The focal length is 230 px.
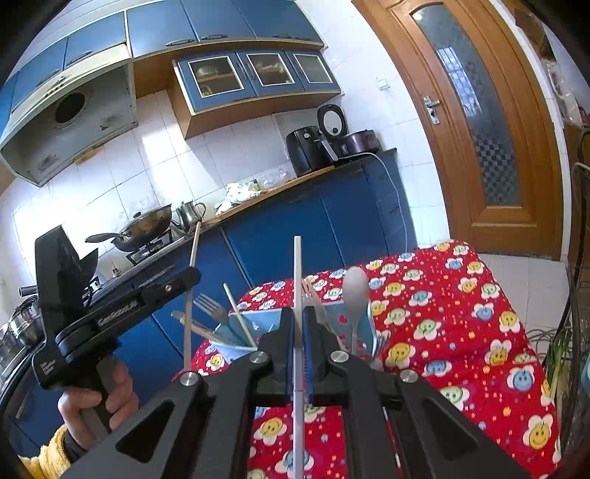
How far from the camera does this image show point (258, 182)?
135.3 centimetres

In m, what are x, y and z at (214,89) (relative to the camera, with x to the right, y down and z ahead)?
(-0.417, -0.848, 0.868)

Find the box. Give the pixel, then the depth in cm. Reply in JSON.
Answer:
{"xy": [258, 324], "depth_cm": 28.8}

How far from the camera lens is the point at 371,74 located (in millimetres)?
1086

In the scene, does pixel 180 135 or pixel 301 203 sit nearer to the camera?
pixel 301 203

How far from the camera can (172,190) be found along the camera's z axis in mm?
1095

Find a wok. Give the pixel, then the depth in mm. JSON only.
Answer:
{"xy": [148, 225], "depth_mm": 757}

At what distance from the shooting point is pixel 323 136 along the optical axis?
118.1 centimetres

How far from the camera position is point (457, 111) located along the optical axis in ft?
2.71

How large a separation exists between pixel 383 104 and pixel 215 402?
1.65 meters

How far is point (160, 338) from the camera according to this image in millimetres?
671

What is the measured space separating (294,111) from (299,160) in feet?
1.82

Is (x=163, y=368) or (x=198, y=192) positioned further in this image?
(x=198, y=192)

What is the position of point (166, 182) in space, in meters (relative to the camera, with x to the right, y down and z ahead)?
(-0.722, -0.413, 1.071)

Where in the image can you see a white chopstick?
(297,273)

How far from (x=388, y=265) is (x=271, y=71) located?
1.31m

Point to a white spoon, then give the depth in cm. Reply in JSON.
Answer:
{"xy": [356, 287], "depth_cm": 20.8}

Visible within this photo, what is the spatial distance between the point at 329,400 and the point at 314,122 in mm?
1861

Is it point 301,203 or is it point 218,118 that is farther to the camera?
point 218,118

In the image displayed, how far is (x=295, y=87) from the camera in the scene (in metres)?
1.11

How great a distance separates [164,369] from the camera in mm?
674

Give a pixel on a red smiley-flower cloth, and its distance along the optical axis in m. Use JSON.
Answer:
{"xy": [461, 332], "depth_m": 0.221}
